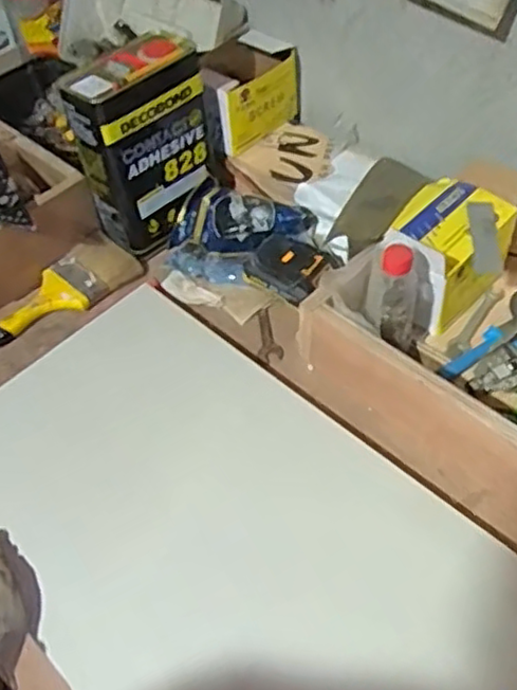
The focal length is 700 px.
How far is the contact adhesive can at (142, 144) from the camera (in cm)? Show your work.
Endpoints: (136, 37), (135, 255)
Physical size: about 29.5 cm
Size in the image = sqrt((136 - 135)^2 + (255 - 37)^2) = 218 px
Depth = focal length * physical size / size in the image = 700 * 29.5 / 218 = 94.7 cm
